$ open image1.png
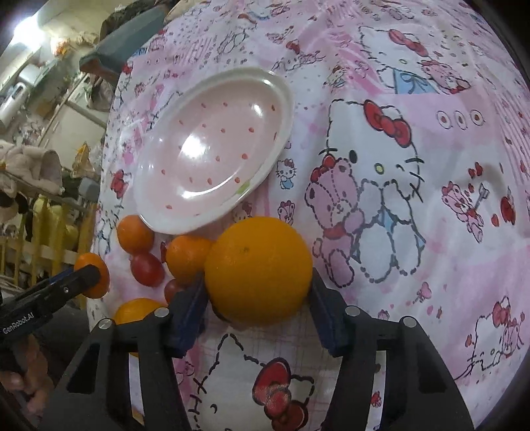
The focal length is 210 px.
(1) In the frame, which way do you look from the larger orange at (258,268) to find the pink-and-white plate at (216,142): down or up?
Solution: up
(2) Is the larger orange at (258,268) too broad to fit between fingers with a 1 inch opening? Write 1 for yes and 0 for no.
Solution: 1
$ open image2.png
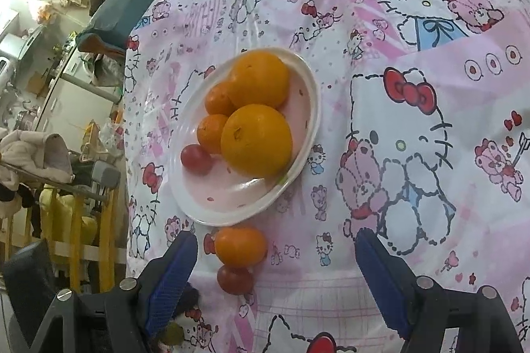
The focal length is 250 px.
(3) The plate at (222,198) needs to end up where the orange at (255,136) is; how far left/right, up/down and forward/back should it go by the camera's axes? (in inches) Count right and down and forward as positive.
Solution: +1.5, -2.1, -2.4
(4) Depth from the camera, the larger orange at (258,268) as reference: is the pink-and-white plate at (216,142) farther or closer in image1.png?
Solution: farther
